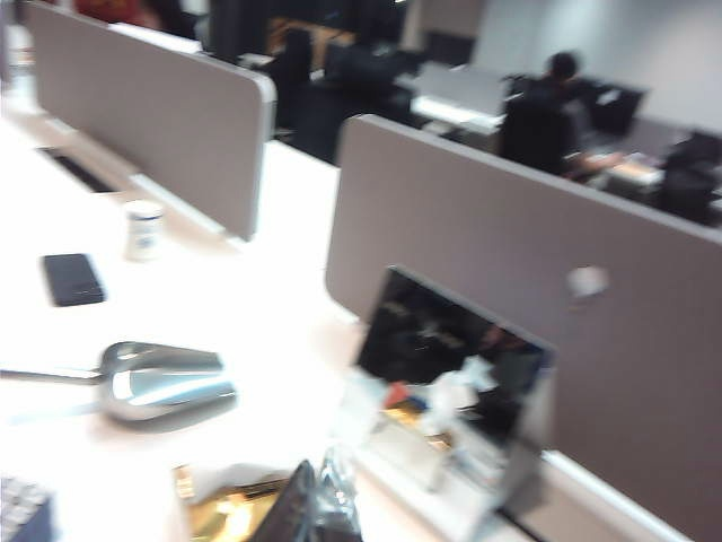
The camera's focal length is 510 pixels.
Question: Compare pixel x=193, y=148 with pixel x=596, y=138: which one is closer to the camera?
a: pixel x=193, y=148
b: pixel x=596, y=138
Answer: a

Question: Give me the direct distance from pixel x=636, y=325 to pixel x=513, y=114.
a: 3.14 metres
b: 5.10 metres
c: 1.93 metres
d: 1.19 metres
Answer: a

Question: Pixel x=596, y=466 and pixel x=513, y=114: which of them is farther from the lens?
a: pixel x=513, y=114
b: pixel x=596, y=466
Answer: a

